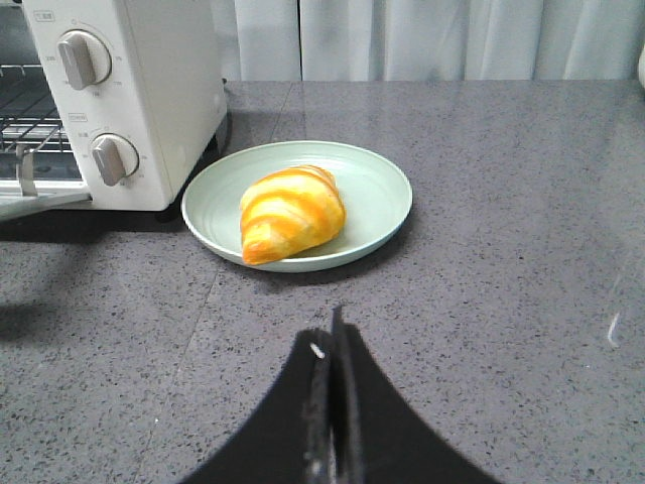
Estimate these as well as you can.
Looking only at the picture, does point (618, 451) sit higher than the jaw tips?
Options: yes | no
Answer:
no
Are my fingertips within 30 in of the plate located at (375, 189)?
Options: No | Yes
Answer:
Yes
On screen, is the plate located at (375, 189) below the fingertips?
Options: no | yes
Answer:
no
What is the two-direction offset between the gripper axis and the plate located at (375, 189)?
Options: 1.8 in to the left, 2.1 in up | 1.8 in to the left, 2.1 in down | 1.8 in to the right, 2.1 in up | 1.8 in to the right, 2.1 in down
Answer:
1.8 in to the right, 2.1 in down
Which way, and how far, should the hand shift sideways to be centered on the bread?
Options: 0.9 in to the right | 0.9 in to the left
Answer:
0.9 in to the left
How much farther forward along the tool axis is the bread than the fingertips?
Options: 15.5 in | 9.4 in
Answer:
9.4 in
